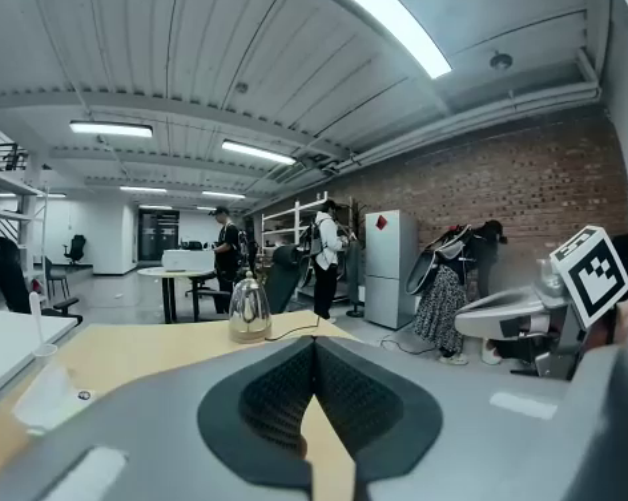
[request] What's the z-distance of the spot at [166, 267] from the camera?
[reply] 2.04 m
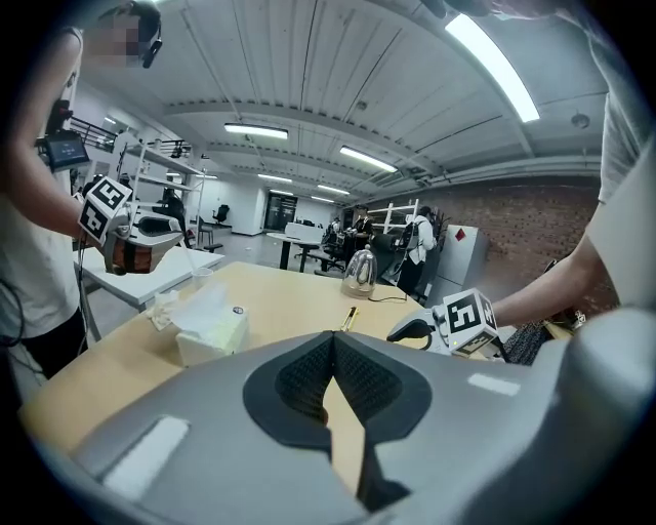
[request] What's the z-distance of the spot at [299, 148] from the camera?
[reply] 3.17 m
